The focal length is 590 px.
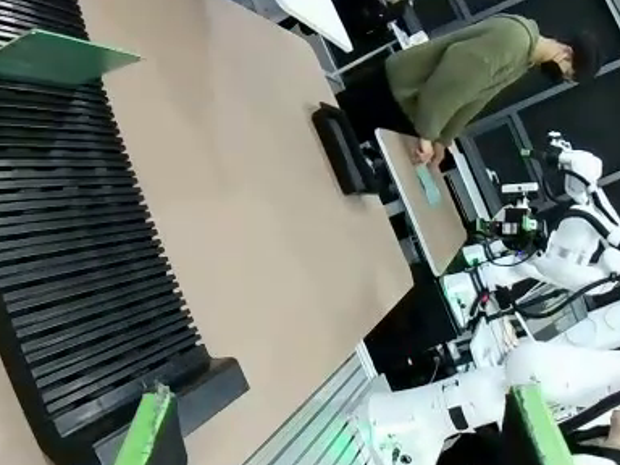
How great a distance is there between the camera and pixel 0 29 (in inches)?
15.01

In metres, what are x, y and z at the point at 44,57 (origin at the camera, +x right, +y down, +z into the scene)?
(-0.191, -0.124, 0.376)

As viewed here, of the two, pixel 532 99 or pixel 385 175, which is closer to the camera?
pixel 385 175

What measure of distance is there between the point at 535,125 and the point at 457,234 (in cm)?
237.4

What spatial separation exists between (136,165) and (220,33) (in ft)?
1.25

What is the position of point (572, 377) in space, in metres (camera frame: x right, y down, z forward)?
(0.454, 0.252, 0.927)

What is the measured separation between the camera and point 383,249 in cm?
115.2

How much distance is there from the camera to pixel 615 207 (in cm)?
449.8

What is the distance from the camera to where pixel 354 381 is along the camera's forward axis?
1124 millimetres

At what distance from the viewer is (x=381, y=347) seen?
2.18 metres

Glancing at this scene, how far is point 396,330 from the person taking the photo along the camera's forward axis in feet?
6.99

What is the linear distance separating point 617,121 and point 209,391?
489.2 cm

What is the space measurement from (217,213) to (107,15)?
0.24 metres

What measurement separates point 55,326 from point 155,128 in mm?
287

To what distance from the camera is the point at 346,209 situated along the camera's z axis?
40.93 inches

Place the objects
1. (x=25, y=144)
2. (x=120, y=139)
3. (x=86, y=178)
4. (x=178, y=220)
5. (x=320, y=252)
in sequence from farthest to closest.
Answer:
(x=320, y=252) → (x=178, y=220) → (x=120, y=139) → (x=86, y=178) → (x=25, y=144)

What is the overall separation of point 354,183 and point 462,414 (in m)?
0.48

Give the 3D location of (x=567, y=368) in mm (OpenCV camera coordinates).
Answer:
(448, 239, 935)

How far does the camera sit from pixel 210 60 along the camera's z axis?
755 millimetres

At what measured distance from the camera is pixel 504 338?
2.71 m

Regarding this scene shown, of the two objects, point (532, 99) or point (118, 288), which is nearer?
point (118, 288)

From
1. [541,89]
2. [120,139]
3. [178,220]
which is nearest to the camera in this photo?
[120,139]
